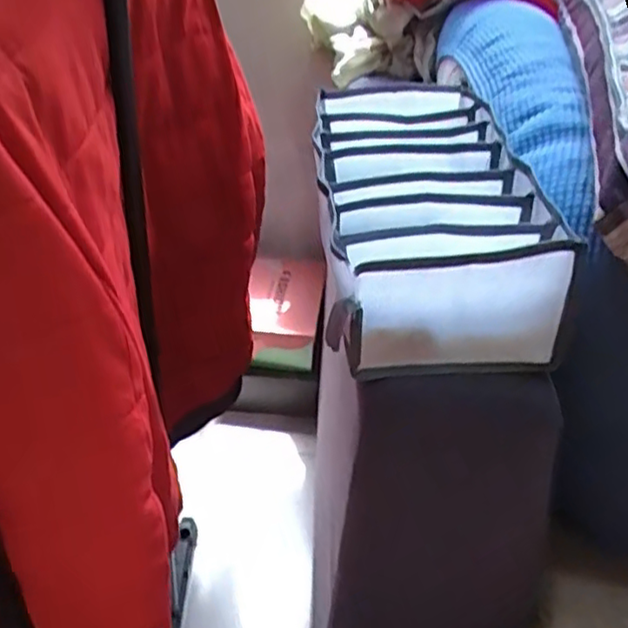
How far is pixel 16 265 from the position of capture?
0.383 m

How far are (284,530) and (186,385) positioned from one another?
21.88 inches

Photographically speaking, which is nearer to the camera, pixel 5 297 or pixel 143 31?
pixel 5 297

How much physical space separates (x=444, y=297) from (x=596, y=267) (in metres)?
0.127

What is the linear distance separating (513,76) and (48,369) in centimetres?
62.2

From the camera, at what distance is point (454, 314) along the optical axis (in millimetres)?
511

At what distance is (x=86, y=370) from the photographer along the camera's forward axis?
442 millimetres

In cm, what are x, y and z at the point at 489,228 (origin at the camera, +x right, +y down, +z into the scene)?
(14.4, -7.0, 54.8)

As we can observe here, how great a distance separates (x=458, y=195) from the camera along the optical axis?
1.929 feet

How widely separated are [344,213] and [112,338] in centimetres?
22.8

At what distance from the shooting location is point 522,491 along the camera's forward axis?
60.2cm

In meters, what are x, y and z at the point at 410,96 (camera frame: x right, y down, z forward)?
(0.119, -0.266, 0.814)

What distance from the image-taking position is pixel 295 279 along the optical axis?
5.316ft

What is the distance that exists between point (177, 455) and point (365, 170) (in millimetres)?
909

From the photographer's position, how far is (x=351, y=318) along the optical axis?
50.4 centimetres

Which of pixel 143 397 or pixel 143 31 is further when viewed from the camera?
pixel 143 31

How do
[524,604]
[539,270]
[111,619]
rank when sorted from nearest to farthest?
[539,270]
[111,619]
[524,604]

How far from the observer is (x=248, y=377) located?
1.413 metres

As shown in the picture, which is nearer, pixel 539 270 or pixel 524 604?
pixel 539 270

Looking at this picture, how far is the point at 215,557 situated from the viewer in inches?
52.23

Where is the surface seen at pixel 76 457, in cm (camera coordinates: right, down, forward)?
(-17.6, 10.7, 49.6)

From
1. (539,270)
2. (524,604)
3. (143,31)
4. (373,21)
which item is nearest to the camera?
(539,270)
